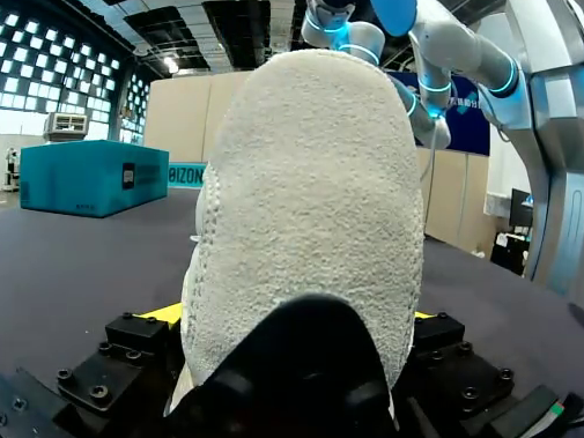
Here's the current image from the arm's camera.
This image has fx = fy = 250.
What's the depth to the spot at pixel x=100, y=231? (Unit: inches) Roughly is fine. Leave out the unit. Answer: 11
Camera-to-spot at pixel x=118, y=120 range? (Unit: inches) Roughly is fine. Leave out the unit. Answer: 225
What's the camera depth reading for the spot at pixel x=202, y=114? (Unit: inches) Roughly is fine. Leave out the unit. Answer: 89
